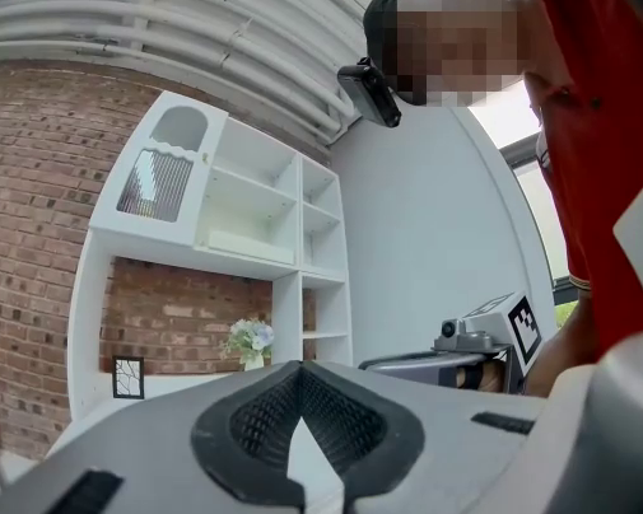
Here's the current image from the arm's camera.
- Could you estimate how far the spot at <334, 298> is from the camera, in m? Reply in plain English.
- It's roughly 0.974 m from the lens.
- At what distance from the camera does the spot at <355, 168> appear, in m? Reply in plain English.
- The camera is 1.581 m from the spot at <355, 168>.
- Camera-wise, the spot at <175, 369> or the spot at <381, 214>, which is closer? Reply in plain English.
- The spot at <175, 369> is closer.
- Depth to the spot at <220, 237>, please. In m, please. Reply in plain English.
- It's 0.561 m away.
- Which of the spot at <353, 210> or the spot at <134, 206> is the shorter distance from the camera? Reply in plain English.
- It looks like the spot at <134, 206> is nearer.
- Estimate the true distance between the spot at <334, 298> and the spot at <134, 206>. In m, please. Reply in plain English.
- I get 0.906 m.
